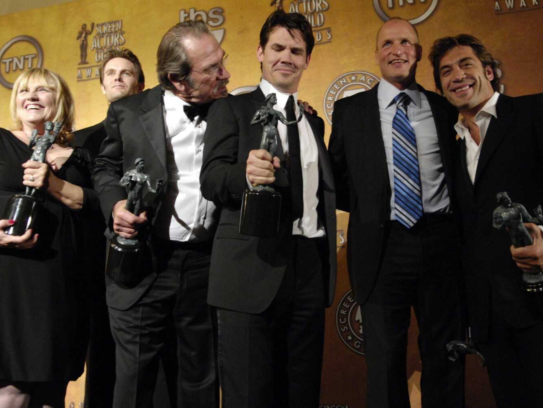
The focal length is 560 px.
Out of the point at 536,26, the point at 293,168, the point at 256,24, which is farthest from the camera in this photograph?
the point at 256,24

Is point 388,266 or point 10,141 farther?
point 10,141

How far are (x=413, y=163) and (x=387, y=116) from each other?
0.22 m

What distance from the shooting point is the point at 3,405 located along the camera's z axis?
1.98 metres

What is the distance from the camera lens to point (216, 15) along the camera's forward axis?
3483 millimetres

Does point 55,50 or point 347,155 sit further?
point 55,50

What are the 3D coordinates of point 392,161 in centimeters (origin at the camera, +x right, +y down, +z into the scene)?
(43, -15, 198)

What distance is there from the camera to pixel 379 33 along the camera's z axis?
221 centimetres

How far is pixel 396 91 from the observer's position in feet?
6.87

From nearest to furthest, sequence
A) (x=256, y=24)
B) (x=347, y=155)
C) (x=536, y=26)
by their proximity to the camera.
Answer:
(x=347, y=155)
(x=536, y=26)
(x=256, y=24)

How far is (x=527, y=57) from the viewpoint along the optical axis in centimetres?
280

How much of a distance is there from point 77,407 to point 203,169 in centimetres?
247

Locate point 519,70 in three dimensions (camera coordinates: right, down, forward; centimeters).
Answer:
(126, -68, 280)

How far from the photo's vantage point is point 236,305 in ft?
5.21

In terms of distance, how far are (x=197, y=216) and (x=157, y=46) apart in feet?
7.05

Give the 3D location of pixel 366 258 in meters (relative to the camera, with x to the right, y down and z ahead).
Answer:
(0.32, 0.18, 1.87)

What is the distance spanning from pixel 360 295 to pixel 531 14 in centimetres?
189

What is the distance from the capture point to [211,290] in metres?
1.64

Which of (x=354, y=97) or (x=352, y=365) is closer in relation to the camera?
(x=354, y=97)

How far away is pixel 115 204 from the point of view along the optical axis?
5.86ft

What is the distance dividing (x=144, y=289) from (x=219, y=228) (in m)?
0.34

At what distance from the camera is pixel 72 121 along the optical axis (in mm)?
2460

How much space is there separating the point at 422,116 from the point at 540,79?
109cm
